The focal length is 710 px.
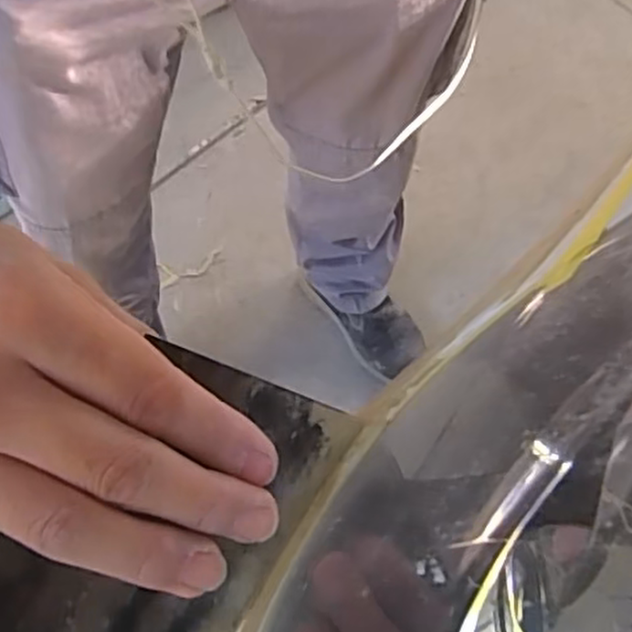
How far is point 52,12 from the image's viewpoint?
0.476 meters

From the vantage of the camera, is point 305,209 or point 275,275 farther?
point 275,275

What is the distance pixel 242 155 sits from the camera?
1.252 metres

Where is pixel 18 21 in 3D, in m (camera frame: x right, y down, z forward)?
(-0.201, -0.198, 0.473)

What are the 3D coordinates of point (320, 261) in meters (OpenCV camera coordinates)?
(0.003, -0.076, 1.018)

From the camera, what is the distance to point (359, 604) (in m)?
0.191

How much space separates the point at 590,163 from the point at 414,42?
74.7 centimetres

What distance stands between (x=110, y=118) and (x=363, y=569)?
470 mm

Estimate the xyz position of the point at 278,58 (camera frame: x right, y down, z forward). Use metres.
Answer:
(-0.034, -0.217, 0.612)

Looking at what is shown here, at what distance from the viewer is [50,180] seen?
0.572 metres

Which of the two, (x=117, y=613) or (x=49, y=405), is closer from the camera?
(x=49, y=405)

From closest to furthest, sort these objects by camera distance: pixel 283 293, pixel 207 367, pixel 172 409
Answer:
1. pixel 172 409
2. pixel 207 367
3. pixel 283 293

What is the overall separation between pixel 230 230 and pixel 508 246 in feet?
1.504

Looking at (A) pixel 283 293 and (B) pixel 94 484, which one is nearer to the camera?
(B) pixel 94 484

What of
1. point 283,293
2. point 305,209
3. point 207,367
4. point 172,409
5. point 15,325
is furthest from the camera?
point 283,293

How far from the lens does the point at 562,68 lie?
1422mm

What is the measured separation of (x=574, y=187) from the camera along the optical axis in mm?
1247

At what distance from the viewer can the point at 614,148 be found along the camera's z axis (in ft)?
4.292

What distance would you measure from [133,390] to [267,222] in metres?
1.029

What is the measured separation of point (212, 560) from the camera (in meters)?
0.204

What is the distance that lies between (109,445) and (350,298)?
2.893 feet

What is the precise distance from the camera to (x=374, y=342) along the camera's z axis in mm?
1065

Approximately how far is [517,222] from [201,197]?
1.747 feet
